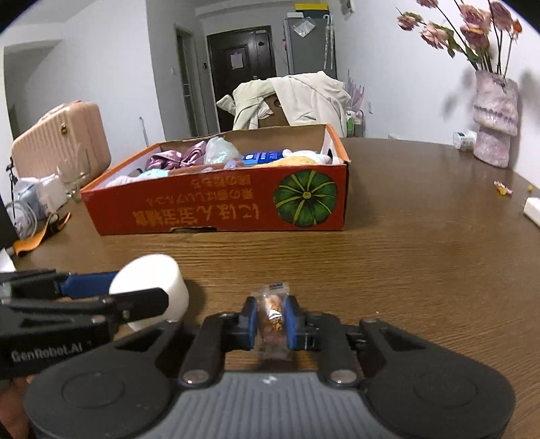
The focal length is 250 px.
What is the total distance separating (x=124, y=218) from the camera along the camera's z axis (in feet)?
0.881

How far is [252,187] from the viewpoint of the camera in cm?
22.5

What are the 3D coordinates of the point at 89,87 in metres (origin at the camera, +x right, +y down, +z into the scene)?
(-2.172, -1.868, 1.962)

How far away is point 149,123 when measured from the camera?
2340 millimetres

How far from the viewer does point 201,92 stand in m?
3.482

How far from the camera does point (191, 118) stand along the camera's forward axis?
3.260 metres

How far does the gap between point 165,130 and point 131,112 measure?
484 mm

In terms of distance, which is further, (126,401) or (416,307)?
(416,307)

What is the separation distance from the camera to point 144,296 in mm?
130

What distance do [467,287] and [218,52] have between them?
4.971 m

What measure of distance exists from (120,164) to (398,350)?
414mm

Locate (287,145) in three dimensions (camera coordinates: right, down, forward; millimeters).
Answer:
(28, -169, 408)

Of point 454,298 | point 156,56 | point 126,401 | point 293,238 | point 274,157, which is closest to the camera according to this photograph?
point 126,401

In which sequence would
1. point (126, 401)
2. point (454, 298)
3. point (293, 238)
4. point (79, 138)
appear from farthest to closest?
1. point (79, 138)
2. point (293, 238)
3. point (454, 298)
4. point (126, 401)

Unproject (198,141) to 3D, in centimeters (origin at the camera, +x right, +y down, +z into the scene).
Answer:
(-13.2, -18.8, 42.0)

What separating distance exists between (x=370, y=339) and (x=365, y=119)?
2058mm

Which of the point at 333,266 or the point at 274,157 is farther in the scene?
the point at 274,157

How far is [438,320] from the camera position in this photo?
14.4 cm

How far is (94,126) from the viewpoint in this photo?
50.1 centimetres

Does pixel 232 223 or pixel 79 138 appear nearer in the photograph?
pixel 232 223

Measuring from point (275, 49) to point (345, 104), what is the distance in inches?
149.23

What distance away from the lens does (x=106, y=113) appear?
7.202 feet

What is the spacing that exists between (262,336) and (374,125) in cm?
181.2
